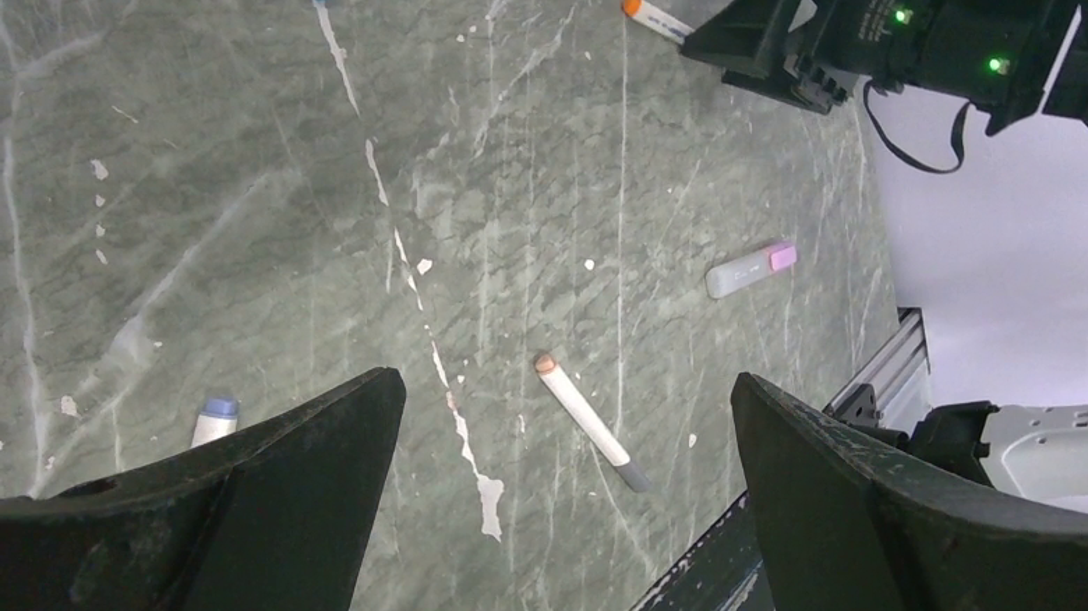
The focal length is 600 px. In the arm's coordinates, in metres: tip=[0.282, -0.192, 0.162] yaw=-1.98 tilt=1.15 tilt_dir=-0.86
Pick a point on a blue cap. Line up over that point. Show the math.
Blue cap: pixel (219, 405)
Where the gripper would land: (327, 367)
Gap right in the picture ≈ -0.042 m
Gap up in the picture ≈ -0.014 m
Picture right, in the arm's axes = (cos(yaw), sin(yaw)) = (cos(-1.98), sin(-1.98)) = (-0.398, -0.917)
Picture up, in the arm's axes = (-sin(yaw), cos(yaw)) = (0.917, -0.398)
Move = gap right · picture right + gap up · picture up = -0.042 · (-0.398, -0.917) + (-0.014) · (0.917, -0.398) = (0.004, 0.044) m
New position = tip + move = (0.282, -0.192) + (0.004, 0.044) = (0.286, -0.148) m
Length of the move = √(0.004² + 0.044²) = 0.044 m
Lined up before the move (within 0.02 m)? 0.044 ≥ 0.02, so no
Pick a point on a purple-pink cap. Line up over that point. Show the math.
Purple-pink cap: pixel (781, 251)
Where the gripper would land: (327, 367)
Gap right in the picture ≈ 0.364 m
Gap up in the picture ≈ 0.096 m
Picture right, in the arm's axes = (cos(yaw), sin(yaw)) = (cos(-1.98), sin(-1.98)) = (-0.398, -0.917)
Picture up, in the arm's axes = (-sin(yaw), cos(yaw)) = (0.917, -0.398)
Move = gap right · picture right + gap up · picture up = 0.364 · (-0.398, -0.917) + 0.096 · (0.917, -0.398) = (-0.057, -0.372) m
New position = tip + move = (0.282, -0.192) + (-0.057, -0.372) = (0.225, -0.564) m
Length of the move = √((-0.057)² + (-0.372)²) = 0.376 m
Lined up before the move (within 0.02 m)? 0.376 ≥ 0.02, so no
